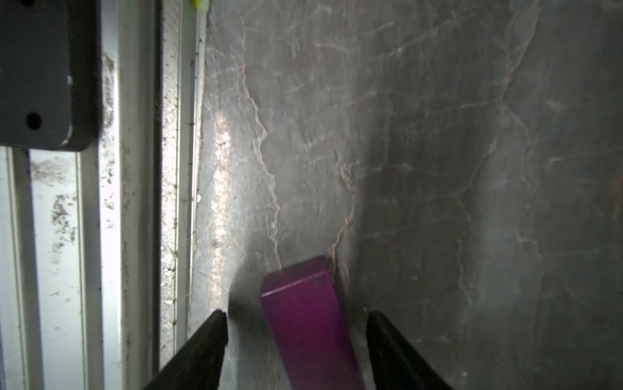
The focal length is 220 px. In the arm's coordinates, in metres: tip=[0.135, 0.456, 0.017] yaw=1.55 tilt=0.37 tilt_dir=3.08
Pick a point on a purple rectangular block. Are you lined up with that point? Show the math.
Purple rectangular block: at (309, 324)
Where the gripper would land: (303, 320)
Offset right in the image ≈ 0.002 m
Offset up in the image ≈ 0.004 m
Image right, in the arm's axes = (cos(yaw), sin(yaw)) = (cos(1.55), sin(1.55)) = (0.021, 1.000)
Image up, in the arm's axes = (-sin(yaw), cos(yaw)) = (-1.000, 0.021)
Move = offset right × image right + offset up × image up = 0.002 × (0.021, 1.000) + 0.004 × (-1.000, 0.021) = (-0.004, 0.002) m
New position = tip + move = (0.135, 0.456) + (-0.004, 0.002) = (0.131, 0.458) m
Length of the move = √((-0.004)² + 0.002²) = 0.004 m
Lined up (within 0.02 m)? 0.004 < 0.02, so yes
